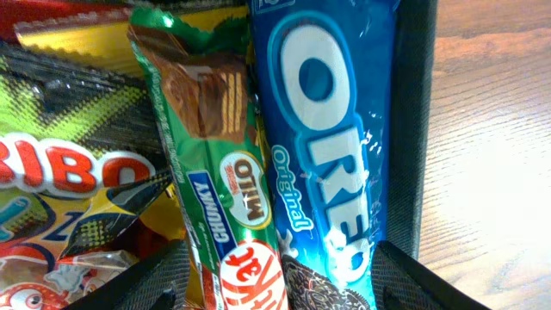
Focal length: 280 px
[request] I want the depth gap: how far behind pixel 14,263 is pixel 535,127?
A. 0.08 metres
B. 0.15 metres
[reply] B
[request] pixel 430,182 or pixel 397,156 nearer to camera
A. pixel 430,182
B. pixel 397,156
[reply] B
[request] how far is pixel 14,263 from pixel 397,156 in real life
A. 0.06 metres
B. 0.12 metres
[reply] B
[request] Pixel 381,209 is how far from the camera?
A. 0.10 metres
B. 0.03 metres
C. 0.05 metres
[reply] A
